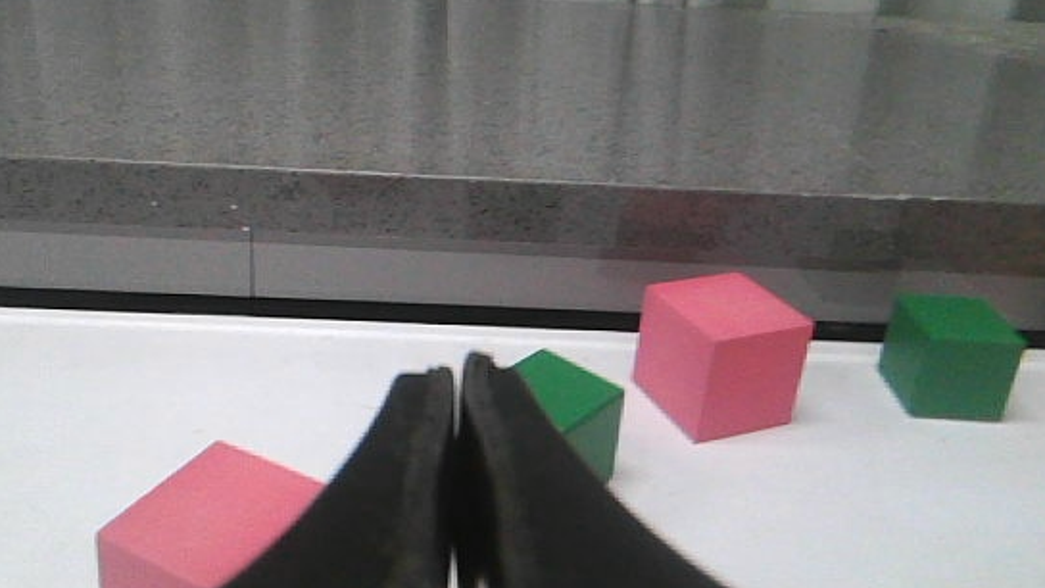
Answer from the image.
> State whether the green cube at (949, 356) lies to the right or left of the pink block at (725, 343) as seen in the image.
Right.
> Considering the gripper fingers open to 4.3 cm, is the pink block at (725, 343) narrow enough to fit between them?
Nope.
